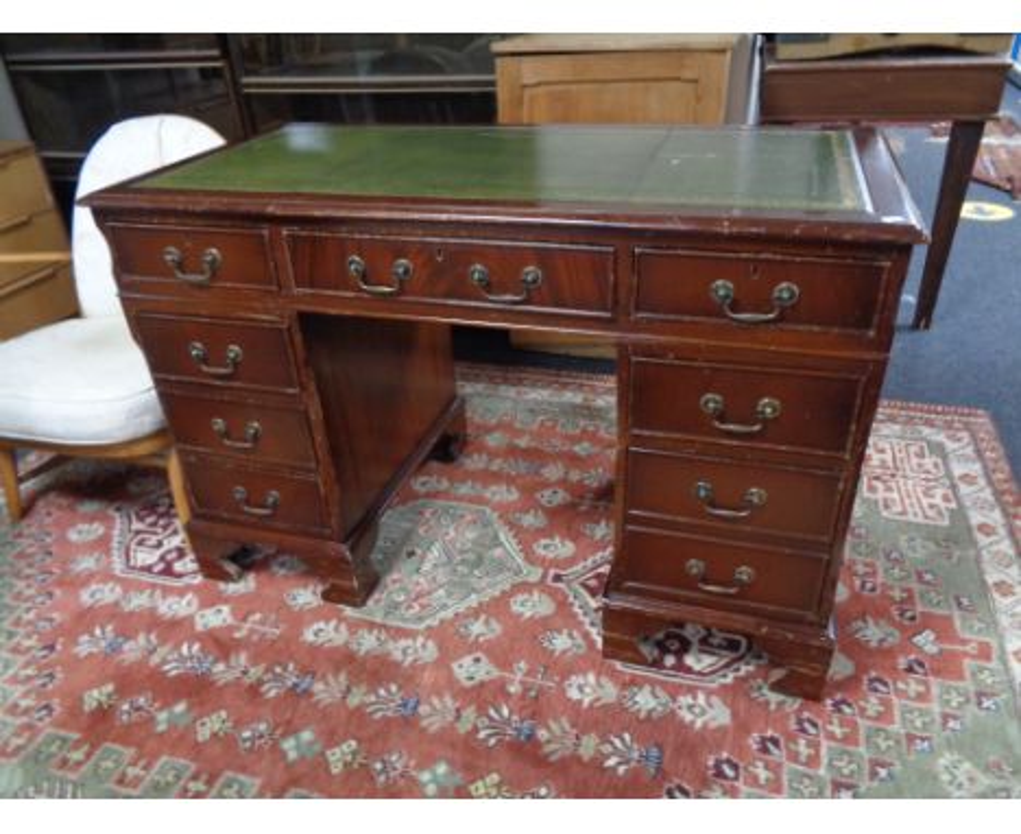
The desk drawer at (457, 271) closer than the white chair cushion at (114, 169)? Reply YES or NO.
YES

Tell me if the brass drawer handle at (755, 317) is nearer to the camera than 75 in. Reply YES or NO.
YES

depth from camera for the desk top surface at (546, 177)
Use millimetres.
I'd estimate 1643 mm.

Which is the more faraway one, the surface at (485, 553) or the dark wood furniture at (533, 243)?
The surface at (485, 553) lies farther out.

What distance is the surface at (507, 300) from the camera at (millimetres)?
That's 1579 mm.

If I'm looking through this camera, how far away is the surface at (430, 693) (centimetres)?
The camera is 181.0 cm from the surface at (430, 693).

